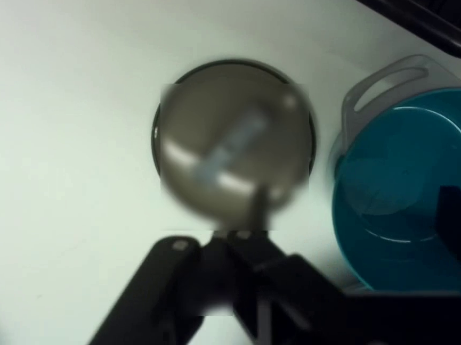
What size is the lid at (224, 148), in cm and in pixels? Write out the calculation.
Real size ≈ 11.2 cm
Opposite edges: (181, 200), (283, 78)
Apparent size = sqrt((283 - 181)^2 + (200 - 78)^2) = 159 px
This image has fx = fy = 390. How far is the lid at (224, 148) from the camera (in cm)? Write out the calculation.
Depth = focal length * real size / apparent size = 390 * 11.2 / 159 = 27.5 cm
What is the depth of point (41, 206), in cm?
28.5
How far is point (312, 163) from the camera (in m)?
0.271
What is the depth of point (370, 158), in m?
0.264
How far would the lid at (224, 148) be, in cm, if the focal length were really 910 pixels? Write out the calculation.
Depth = focal length * real size / apparent size = 910 * 11.2 / 159 = 64.1 cm
